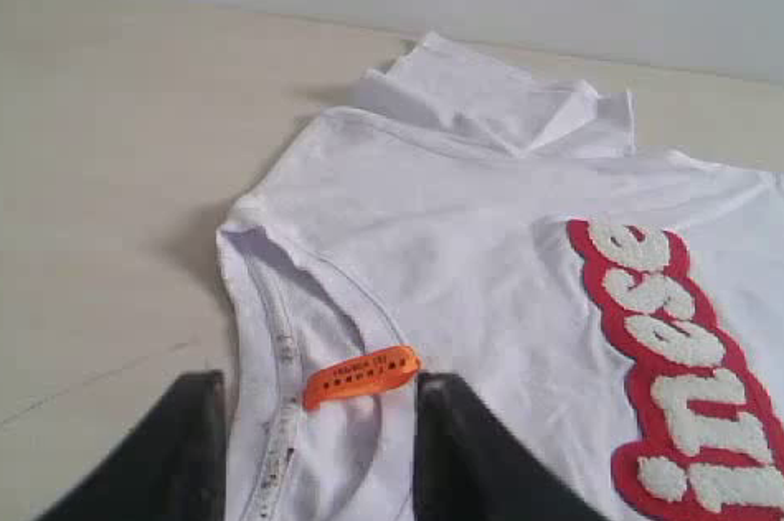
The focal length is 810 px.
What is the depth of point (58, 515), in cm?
7.9
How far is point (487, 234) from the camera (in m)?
0.456
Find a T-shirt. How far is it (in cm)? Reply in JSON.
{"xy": [641, 309], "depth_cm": 41.5}
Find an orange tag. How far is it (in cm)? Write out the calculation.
Pixel: (383, 370)
Edge pixels: (304, 395), (417, 359)
Span in pixels = √((417 - 304)² + (395 - 359)²) = 119 px
Real span ≈ 5.0 cm
Depth = focal length · real span / span in pixels = 810 · 5.0 / 119 = 34.0 cm
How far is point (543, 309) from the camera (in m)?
0.410
